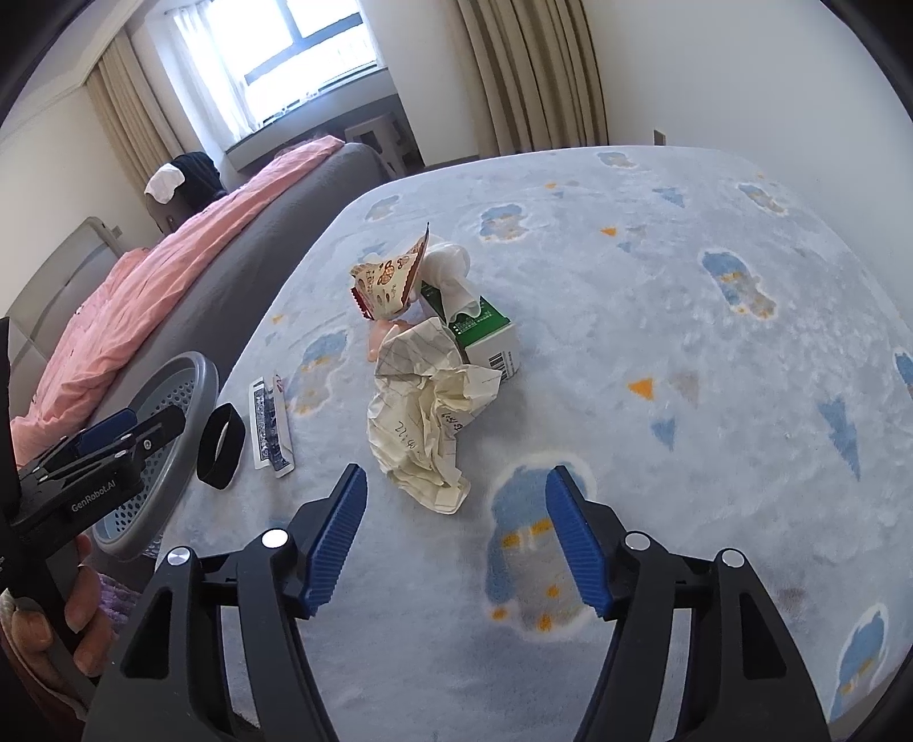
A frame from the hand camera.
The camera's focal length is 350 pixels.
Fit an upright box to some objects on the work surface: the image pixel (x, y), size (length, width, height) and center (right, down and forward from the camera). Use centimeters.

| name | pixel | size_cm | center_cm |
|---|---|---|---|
| crumpled paper | [426, 394] | [7.0, 5.9, 5.5] | [-1.6, 2.3, 16.9] |

